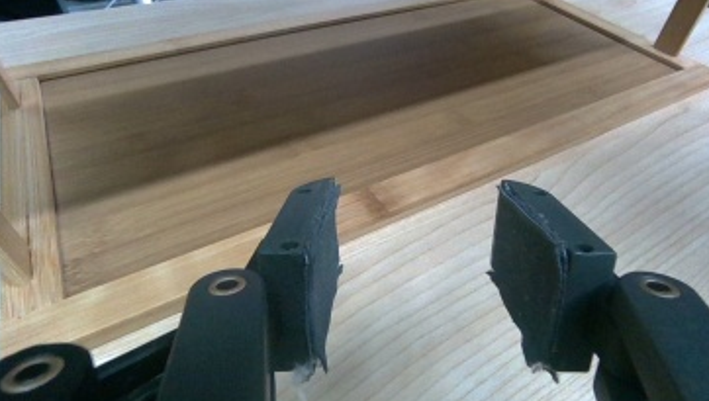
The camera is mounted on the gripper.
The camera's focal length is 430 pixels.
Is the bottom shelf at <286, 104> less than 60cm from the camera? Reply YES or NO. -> YES.
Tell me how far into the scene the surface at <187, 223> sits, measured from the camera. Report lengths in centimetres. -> Maybe 20.6cm.
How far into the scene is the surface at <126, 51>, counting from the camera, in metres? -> It's about 0.313m away.
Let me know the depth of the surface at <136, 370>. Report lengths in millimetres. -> 67mm or so.
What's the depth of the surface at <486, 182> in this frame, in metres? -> About 0.232m.
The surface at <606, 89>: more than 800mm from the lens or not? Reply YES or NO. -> NO.
